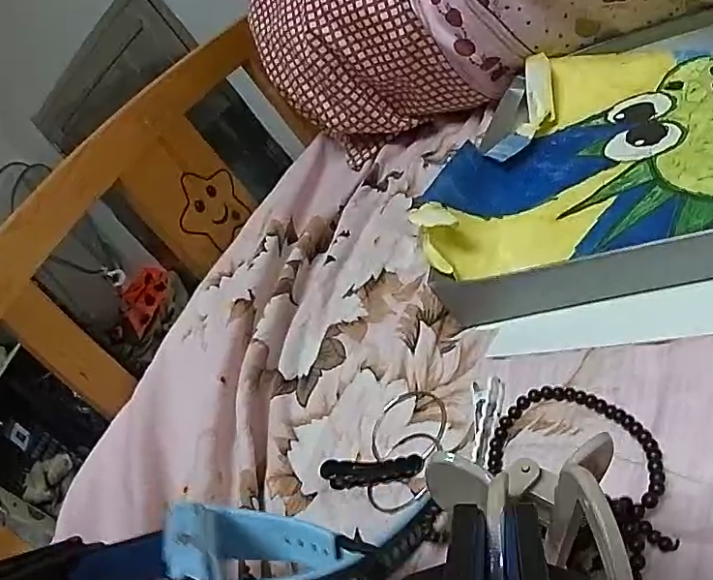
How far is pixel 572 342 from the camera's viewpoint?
265mm

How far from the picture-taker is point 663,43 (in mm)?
377

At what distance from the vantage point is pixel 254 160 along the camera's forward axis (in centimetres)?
173.1

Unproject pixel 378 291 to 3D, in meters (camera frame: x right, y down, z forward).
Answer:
(0.015, 0.001, 0.418)

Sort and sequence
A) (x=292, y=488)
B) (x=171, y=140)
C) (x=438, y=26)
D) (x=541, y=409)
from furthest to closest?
(x=171, y=140), (x=438, y=26), (x=292, y=488), (x=541, y=409)

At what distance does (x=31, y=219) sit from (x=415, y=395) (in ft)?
1.328

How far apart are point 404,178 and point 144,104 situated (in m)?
0.302

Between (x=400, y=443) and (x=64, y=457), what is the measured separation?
1963 mm

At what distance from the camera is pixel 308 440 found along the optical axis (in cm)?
33.8

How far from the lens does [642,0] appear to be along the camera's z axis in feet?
1.165

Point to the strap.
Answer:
[269, 572]

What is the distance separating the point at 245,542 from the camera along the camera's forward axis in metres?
0.200

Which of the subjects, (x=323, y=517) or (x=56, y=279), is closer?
(x=323, y=517)

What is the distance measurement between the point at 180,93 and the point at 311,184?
0.195m

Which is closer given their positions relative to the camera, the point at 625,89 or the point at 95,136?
the point at 625,89

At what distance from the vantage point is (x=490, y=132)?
414 mm

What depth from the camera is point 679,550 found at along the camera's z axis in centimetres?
16.0

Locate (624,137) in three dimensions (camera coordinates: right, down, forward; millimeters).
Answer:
(172, -106, 358)
